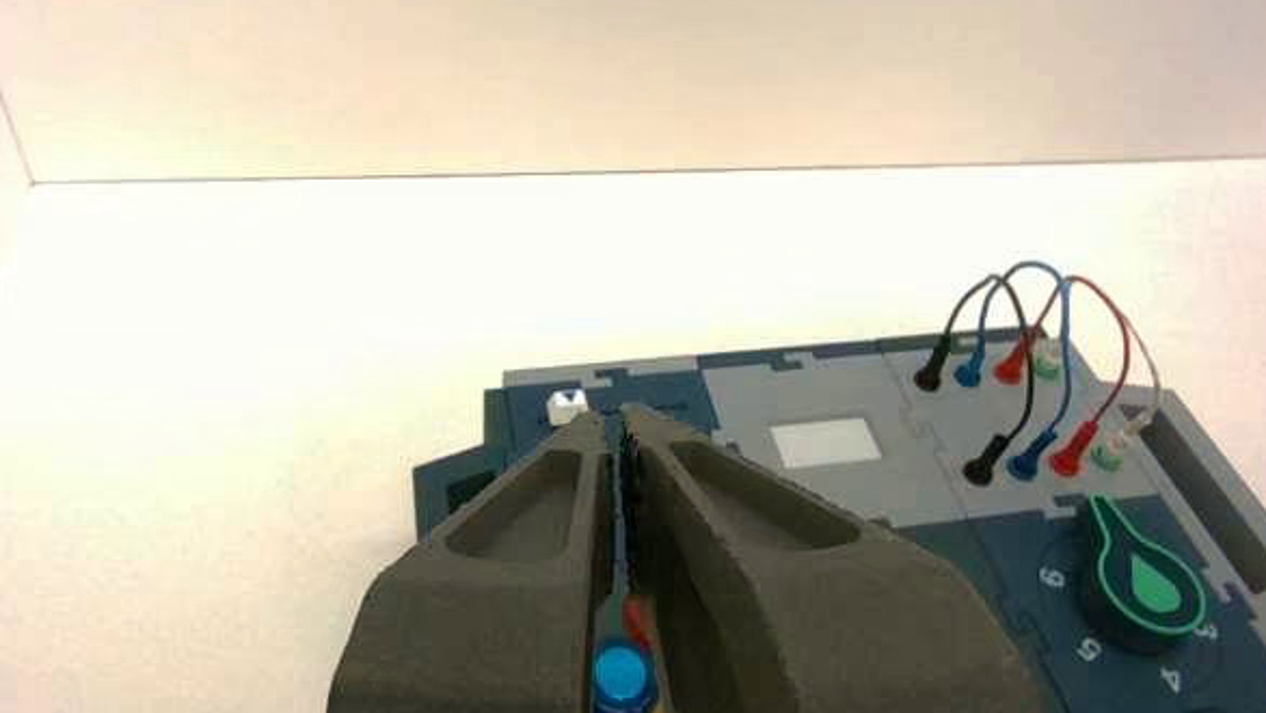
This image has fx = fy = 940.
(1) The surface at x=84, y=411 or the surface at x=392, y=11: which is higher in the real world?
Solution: The surface at x=392, y=11 is higher.
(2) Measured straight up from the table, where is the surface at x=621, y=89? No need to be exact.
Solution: It's 0.07 meters up.
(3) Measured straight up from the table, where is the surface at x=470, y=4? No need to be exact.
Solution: It's 0.14 meters up.
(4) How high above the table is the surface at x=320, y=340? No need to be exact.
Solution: Its height is 0.00 meters.
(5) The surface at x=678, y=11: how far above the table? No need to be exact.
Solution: Its height is 0.13 meters.
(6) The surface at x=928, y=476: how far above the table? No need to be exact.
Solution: It's 0.09 meters up.
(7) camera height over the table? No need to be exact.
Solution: The camera is at 0.45 meters.
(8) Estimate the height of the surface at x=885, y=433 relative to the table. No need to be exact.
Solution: Its height is 0.09 meters.
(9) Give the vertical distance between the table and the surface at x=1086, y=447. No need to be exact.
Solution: Its height is 0.09 meters.
